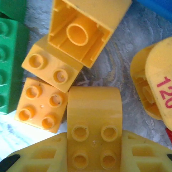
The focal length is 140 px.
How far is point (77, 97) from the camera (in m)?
0.082
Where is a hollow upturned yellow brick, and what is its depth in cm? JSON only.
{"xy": [84, 29], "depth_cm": 7.1}
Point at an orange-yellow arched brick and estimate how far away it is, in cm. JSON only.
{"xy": [94, 118], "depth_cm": 7.8}
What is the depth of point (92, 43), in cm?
8.1
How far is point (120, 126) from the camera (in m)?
0.078
